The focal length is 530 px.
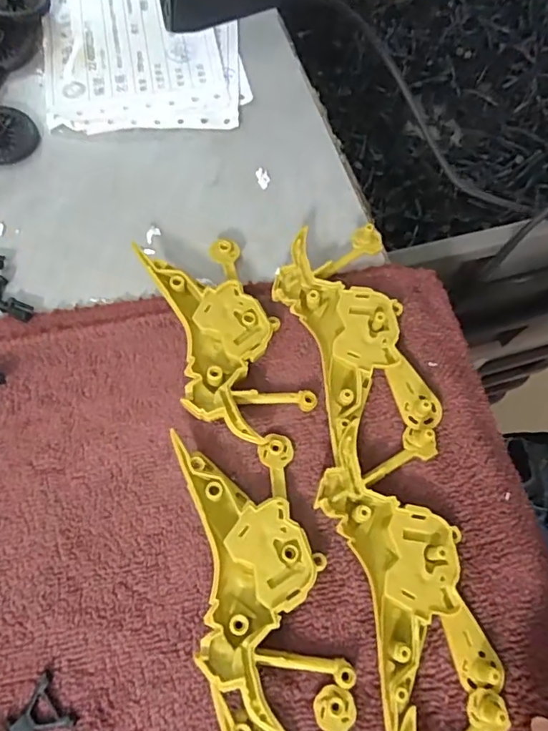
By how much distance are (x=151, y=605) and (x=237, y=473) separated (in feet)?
0.193

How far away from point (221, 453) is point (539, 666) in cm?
13.9

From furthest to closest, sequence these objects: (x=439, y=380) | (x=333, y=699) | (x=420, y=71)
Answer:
(x=420, y=71) > (x=439, y=380) > (x=333, y=699)

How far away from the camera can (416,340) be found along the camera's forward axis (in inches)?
9.42

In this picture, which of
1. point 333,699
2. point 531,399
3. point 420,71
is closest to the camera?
point 333,699

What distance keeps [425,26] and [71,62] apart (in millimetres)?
384

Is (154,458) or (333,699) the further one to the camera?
(154,458)

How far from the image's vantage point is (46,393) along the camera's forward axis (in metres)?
0.224

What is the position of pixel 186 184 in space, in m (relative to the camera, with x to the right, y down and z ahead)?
(-0.047, -0.095, 0.277)

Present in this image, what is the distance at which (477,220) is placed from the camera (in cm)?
42.4

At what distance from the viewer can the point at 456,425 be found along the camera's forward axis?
8.87 inches

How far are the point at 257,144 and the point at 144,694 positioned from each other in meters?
0.260

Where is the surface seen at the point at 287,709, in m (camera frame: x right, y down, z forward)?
(0.004, 0.120, 0.183)

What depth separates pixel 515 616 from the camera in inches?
7.82

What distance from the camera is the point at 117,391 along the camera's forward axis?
0.743 ft

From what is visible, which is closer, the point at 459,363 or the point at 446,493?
the point at 446,493

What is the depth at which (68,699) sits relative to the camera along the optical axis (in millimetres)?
180

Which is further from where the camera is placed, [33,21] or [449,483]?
[33,21]

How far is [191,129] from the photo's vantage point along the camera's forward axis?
28.8 centimetres

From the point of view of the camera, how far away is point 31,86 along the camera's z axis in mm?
301

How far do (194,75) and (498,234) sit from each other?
214 mm

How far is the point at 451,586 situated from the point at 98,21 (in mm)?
358

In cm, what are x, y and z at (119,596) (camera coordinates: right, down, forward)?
(-5.8, 8.6, 19.4)
